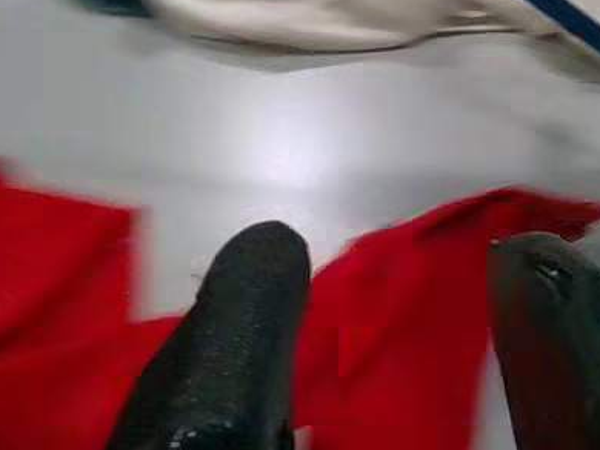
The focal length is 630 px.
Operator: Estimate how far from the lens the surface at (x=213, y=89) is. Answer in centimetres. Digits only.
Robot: 32.3
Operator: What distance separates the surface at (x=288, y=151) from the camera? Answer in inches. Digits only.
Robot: 11.5
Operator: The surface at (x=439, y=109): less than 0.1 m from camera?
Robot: no
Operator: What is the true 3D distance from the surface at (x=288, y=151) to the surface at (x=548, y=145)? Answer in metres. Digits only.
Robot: 0.120
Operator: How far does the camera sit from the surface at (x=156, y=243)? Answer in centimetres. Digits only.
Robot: 26.2
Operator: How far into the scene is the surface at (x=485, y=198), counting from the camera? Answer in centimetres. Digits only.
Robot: 22.4
